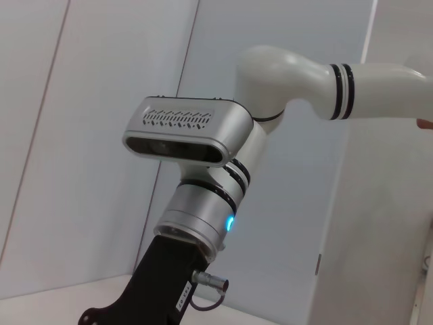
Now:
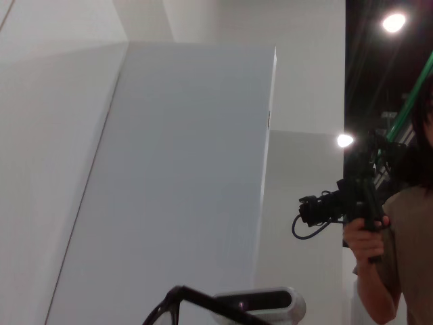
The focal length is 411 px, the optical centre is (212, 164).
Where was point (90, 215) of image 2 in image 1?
[196, 61]
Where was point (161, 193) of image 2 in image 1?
[262, 39]
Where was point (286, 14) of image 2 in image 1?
out of view
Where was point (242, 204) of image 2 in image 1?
[344, 50]
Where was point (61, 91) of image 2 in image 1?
out of view
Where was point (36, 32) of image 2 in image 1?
out of view
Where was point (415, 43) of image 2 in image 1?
out of view
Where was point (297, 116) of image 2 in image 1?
out of view
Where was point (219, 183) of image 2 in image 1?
[322, 27]
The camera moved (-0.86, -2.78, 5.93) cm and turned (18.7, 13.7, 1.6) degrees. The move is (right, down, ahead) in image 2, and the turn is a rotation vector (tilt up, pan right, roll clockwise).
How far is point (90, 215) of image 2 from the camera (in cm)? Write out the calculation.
Same point in image 1: (196, 61)
Lens distortion: small
With the camera's turn undone = (196, 61) rotated by (-18.7, -13.7, -1.6) degrees = (95, 199)
Parallax in y = 199 - 215 = -16 px
Pixels from centre = 199 - 164 = 35 px
Depth = (focal length * move down - pixels from centre * move ahead) / parallax = (411 * (-2.78) - 35 * 5.93) / (-16) = (-1142.58 - 207.55) / (-16) = -1350.13 / (-16) = 84.4 cm
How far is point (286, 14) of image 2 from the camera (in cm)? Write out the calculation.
Same point in image 1: out of view, so can't triangulate
Depth by eye ≈ 222.6 cm
